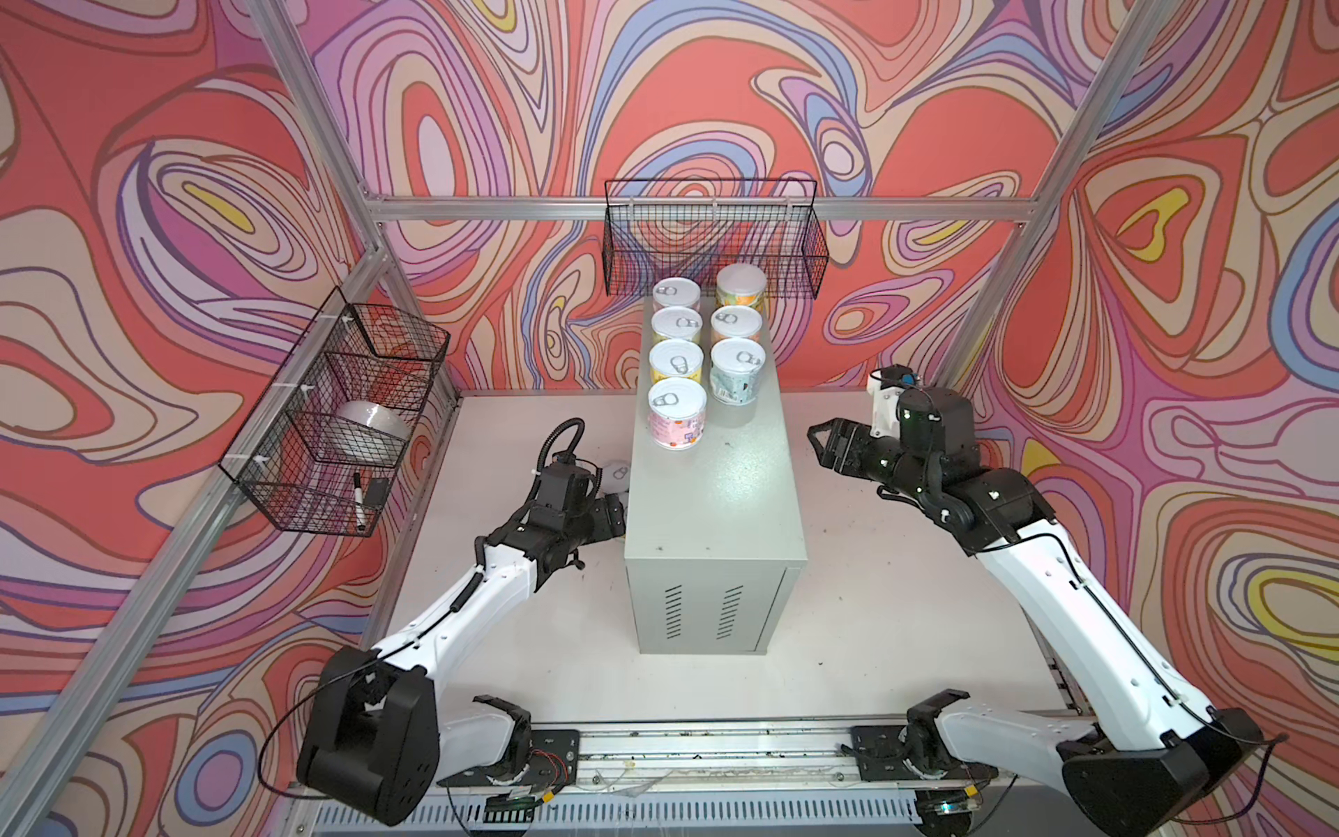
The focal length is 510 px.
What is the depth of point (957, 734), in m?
0.62
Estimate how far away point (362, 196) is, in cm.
87.7
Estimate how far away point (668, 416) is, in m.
0.64
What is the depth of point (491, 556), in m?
0.57
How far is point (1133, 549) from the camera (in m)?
0.75
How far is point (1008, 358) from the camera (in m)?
1.05
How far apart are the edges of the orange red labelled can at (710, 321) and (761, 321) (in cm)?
7.6
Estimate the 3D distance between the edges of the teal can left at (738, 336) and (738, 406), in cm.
10.2
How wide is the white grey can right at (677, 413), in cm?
7.3
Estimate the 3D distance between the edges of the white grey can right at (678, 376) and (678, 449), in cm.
9.6
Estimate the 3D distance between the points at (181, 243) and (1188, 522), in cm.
127.2
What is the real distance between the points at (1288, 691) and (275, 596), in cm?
124.1
